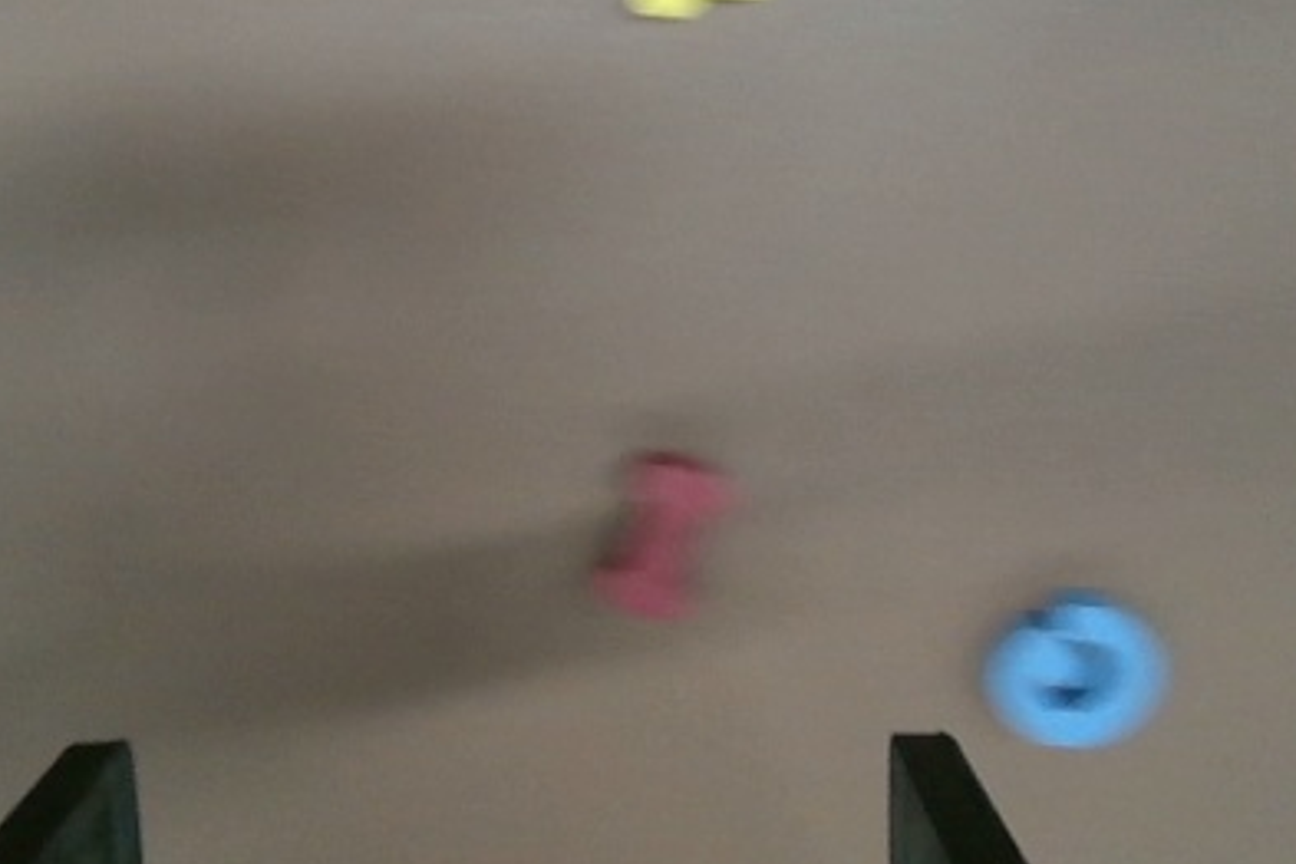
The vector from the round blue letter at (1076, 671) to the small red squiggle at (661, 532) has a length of 3.7 in.
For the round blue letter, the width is 1.4 in.
